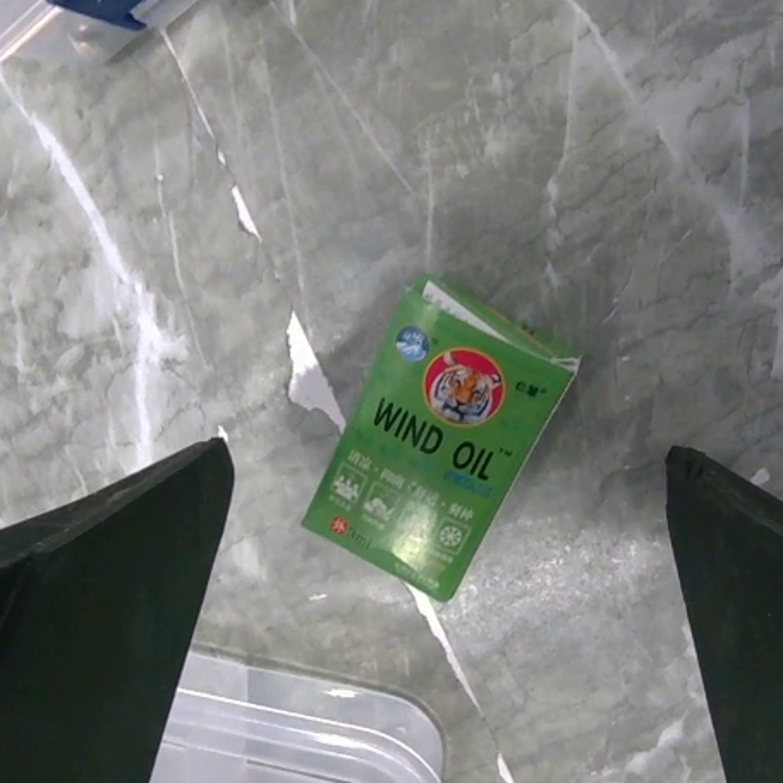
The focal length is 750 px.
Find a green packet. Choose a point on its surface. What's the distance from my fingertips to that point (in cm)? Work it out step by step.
Where the fingertips would meet: at (443, 461), depth ~ 14.9 cm
Green packet: at (471, 378), depth ~ 13.7 cm
Forward = object depth - fingertip depth = 13.7 - 14.9 = -1.2 cm
Right of the fingertips ~ 0.6 cm
Down from the fingertips ~ -1.7 cm
Distance = sqrt(forward**2 + right**2 + down**2) = sqrt((-1.2)**2 + 0.6**2 + (-1.7)**2) = 2.2 cm
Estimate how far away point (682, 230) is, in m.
0.14
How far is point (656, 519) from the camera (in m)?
0.16
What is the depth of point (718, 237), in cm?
14.1
